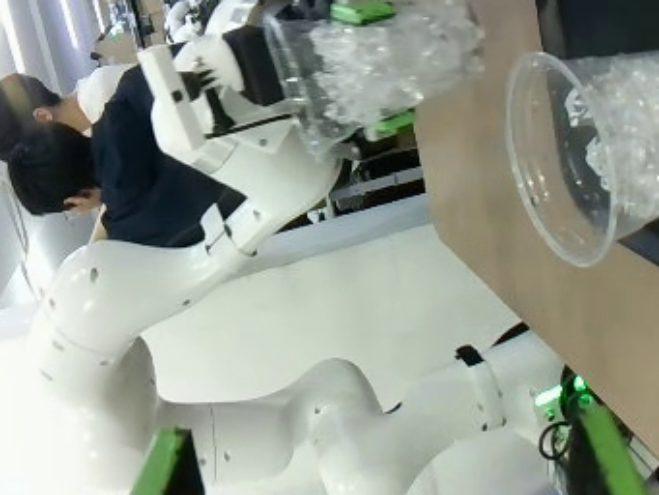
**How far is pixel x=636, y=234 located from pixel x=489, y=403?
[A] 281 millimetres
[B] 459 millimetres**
B

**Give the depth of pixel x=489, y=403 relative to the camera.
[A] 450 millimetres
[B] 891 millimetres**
B

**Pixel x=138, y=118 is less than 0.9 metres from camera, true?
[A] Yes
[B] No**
B

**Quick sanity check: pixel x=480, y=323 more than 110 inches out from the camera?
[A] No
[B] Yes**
A

